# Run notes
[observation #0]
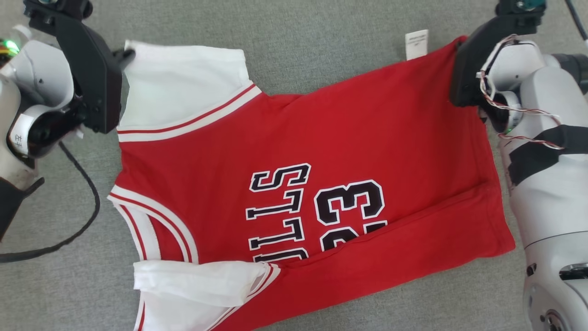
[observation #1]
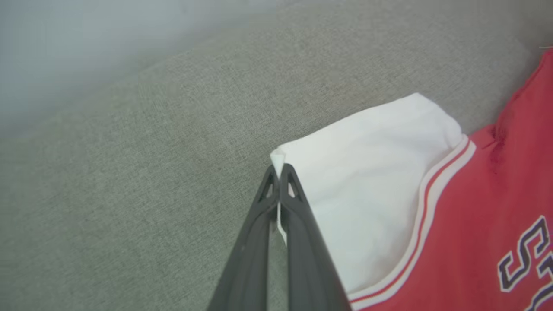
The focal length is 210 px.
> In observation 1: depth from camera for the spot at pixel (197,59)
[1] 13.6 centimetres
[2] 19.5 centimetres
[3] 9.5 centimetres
[2]
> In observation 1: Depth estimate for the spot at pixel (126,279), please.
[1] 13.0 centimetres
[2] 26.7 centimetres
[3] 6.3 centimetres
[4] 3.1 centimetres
[1]
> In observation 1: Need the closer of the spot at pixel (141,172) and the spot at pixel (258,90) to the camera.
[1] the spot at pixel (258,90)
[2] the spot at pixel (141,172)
[2]
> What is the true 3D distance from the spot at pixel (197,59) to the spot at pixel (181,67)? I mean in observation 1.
1.7 centimetres.
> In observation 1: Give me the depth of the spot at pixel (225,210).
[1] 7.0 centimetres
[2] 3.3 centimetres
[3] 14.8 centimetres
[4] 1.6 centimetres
[3]
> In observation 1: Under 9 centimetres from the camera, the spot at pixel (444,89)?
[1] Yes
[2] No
[2]
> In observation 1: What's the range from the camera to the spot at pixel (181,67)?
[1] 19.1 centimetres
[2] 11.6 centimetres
[1]
